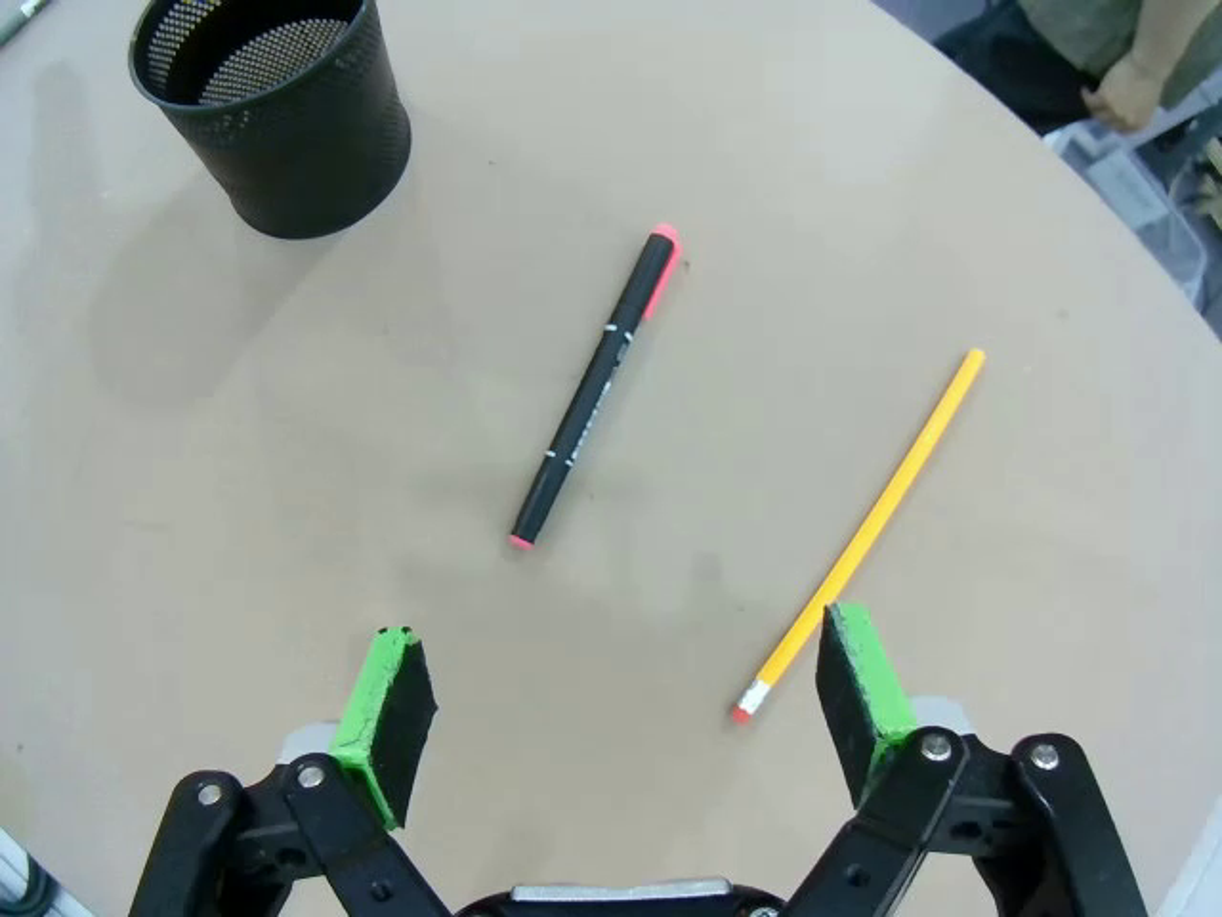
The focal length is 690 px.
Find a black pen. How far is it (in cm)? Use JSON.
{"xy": [659, 256], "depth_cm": 25.1}
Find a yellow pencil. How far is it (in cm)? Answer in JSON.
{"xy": [850, 558], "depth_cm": 25.7}
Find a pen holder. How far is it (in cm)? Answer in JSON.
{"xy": [277, 90], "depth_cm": 15.2}
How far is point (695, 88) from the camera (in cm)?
27.0
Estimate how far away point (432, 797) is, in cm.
23.1
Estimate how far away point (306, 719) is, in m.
0.227
